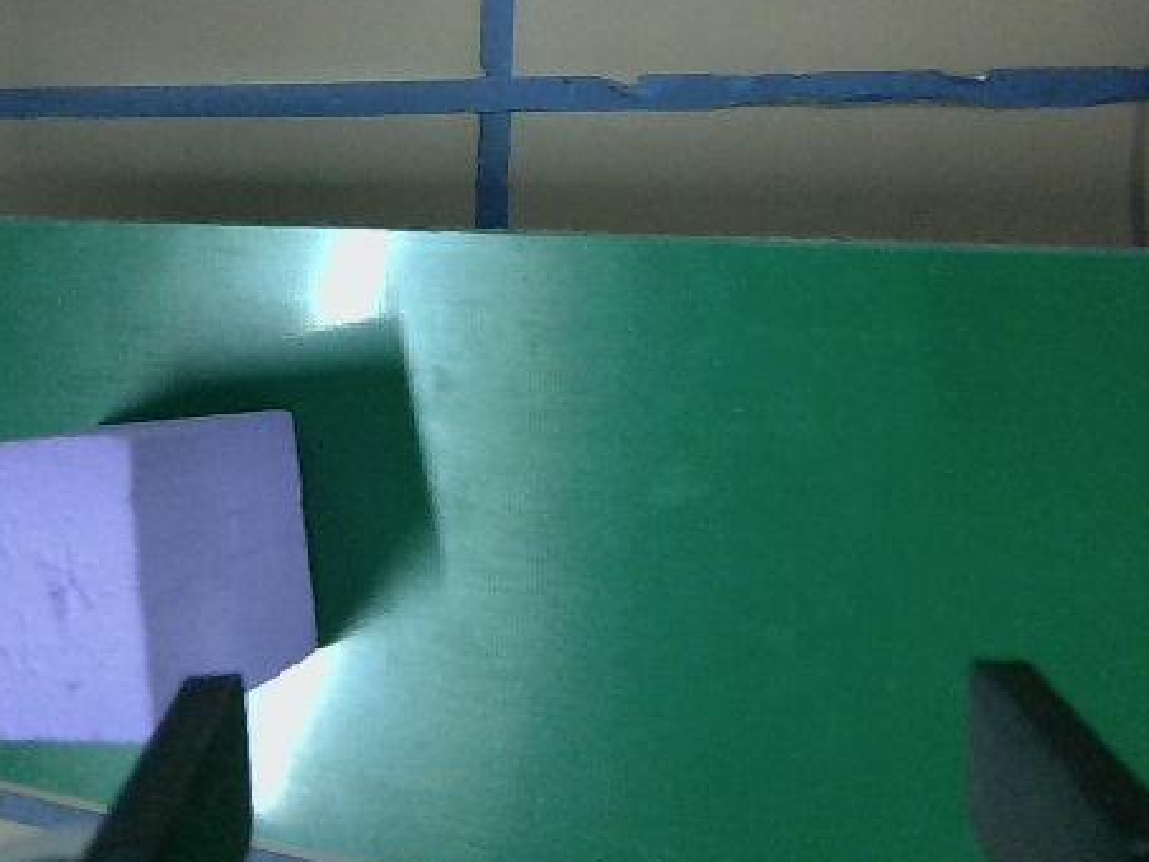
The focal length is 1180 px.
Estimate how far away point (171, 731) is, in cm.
12.9
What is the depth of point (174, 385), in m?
0.29
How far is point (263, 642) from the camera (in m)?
0.26
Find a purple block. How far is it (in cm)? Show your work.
Location: (95, 568)
Opposite edges: (96, 430), (127, 741)
Apparent size = √((127 - 96)² + (741 - 430)²) = 313 px
Physical size ≈ 6.2 cm
Depth = focal length · physical size / apparent size = 1180 · 6.2 / 313 = 23.4 cm
